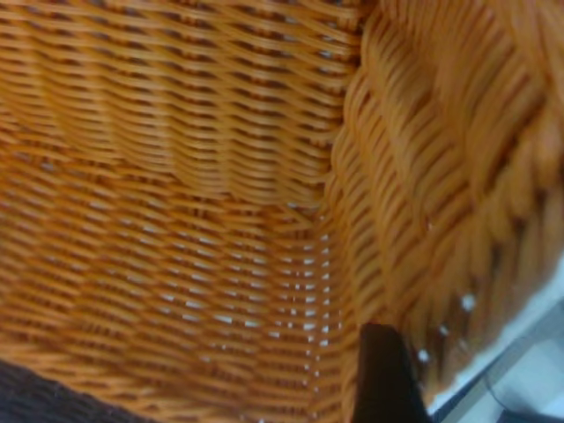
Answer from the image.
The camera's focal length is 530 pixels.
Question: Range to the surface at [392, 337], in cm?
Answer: 11.3

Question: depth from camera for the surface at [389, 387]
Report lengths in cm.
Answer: 9.5

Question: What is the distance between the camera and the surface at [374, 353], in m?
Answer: 0.106

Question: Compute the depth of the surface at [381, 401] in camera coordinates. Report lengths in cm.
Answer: 9.0

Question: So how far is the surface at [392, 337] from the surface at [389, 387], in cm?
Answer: 2.0

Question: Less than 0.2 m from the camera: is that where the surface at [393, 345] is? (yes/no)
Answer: Yes

